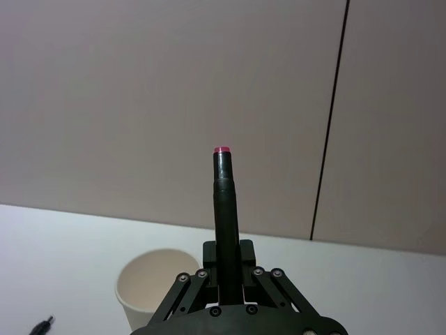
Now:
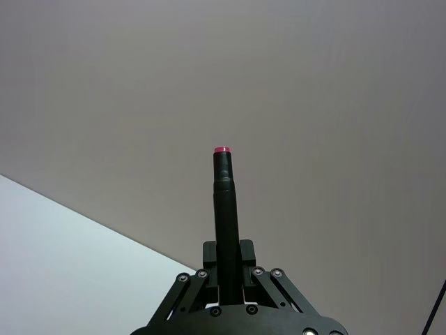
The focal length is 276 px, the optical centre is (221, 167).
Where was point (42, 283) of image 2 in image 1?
[27, 273]
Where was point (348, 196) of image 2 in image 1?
[247, 133]
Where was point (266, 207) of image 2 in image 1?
[191, 158]
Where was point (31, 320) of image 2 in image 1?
[31, 300]
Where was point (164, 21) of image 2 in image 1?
[43, 10]
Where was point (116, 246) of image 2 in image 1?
[79, 225]
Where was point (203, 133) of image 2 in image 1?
[120, 111]
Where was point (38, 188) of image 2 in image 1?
out of view
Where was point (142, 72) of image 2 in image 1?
[42, 66]
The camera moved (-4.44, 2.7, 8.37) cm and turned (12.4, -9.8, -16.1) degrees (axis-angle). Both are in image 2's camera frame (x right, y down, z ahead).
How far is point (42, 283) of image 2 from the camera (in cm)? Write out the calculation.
Same point in image 1: (27, 273)
Lens distortion: small
Corrected for the turn = (27, 273) rotated by (-12.4, 9.8, 16.1) degrees = (49, 278)
Disparity in x = 49 - 42 = 7 px, too small to triangulate
Depth by eye ≈ 36.1 cm
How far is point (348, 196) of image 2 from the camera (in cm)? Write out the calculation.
Same point in image 1: (247, 133)
Lens distortion: small
Corrected for the turn = (247, 133) rotated by (-12.4, 9.8, 16.1) degrees = (296, 208)
Disparity in x = 296 - 348 = -52 px
Pixels from centre = 296 - 221 = 75 px
Depth = (focal length * move right - pixels from centre * move ahead) / disparity = (276 * (-4.44) - 75 * 8.37) / (-52) = (-1225.44 - 627.75) / (-52) = -1853.19 / (-52) = 35.6 cm
